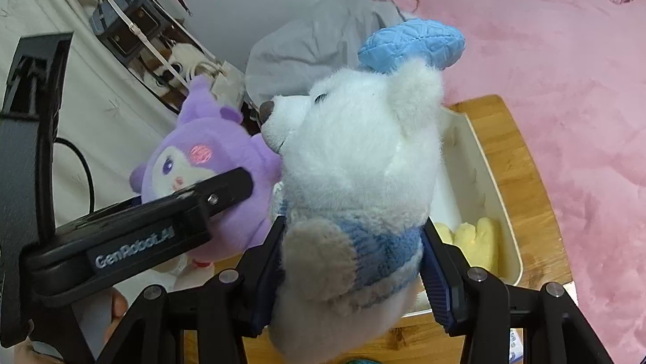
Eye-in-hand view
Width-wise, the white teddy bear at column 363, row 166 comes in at 4.7 cm.
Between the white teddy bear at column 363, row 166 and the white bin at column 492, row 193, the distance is 24.0 cm.
